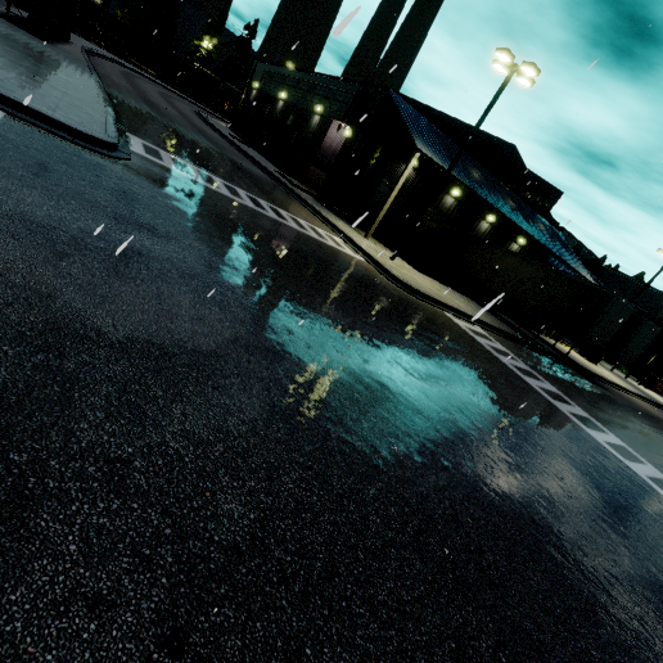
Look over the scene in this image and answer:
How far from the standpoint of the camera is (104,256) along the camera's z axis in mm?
5917

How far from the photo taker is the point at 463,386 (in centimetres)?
1016

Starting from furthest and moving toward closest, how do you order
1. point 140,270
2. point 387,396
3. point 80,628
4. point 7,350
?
1. point 387,396
2. point 140,270
3. point 7,350
4. point 80,628

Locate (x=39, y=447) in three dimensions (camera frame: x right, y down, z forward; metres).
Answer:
(-2.12, 0.84, 2.80)

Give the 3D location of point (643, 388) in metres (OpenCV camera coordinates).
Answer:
(32.63, 6.20, 44.99)

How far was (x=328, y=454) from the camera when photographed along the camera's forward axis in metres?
4.67

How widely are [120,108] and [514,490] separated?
878 inches

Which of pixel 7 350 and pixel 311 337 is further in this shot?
pixel 311 337

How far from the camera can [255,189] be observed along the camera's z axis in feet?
66.4

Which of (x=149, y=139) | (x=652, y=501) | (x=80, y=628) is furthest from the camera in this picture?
(x=149, y=139)

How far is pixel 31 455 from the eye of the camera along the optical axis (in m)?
2.72

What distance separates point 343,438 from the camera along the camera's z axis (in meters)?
5.14

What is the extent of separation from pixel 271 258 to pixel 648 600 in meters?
9.68

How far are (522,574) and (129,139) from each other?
53.6 ft

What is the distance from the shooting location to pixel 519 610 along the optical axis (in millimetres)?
4115

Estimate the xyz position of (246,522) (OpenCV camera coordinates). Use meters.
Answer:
(-0.70, 1.57, 3.22)

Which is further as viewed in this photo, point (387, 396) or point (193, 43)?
point (193, 43)

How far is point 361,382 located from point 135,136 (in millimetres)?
14020

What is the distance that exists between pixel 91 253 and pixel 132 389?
296 centimetres

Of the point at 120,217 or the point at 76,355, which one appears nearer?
the point at 76,355

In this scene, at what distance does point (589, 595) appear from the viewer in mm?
5078

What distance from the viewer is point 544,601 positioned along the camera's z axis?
447 cm

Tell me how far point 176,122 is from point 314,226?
14887 millimetres
